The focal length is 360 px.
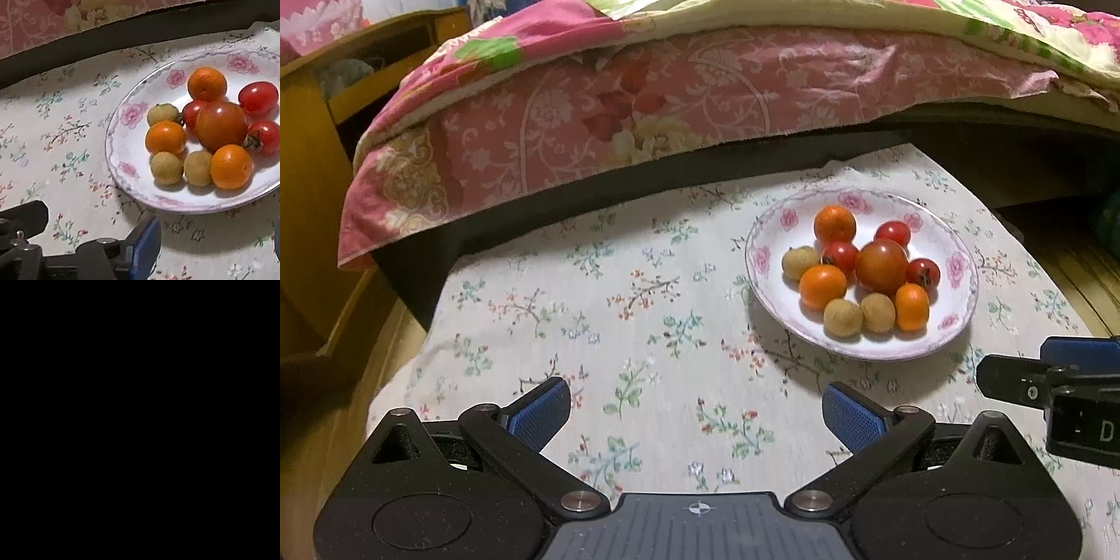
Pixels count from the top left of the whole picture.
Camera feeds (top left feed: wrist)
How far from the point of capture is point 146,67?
42.0cm

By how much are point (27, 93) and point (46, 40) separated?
79mm

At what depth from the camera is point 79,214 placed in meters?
0.31

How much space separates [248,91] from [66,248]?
20.1 cm

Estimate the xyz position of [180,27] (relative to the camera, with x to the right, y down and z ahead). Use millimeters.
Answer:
(45, -135, 411)

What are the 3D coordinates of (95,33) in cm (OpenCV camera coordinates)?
(-5.9, -13.3, 43.6)

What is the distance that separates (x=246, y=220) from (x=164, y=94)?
0.15 m

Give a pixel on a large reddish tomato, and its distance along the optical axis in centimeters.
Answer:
(222, 126), 25.7 centimeters

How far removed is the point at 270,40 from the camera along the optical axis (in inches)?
13.91

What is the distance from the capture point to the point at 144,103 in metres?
0.34

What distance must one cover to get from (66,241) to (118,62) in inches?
9.39

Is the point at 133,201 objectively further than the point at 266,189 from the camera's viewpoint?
Yes

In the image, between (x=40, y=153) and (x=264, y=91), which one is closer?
(x=264, y=91)

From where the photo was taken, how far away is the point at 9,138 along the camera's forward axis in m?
0.41

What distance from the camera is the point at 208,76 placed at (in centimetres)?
30.7

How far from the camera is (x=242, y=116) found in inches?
10.26

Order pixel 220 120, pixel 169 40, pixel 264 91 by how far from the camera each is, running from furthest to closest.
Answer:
pixel 169 40 → pixel 264 91 → pixel 220 120

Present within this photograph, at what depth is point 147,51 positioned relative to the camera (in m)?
0.43
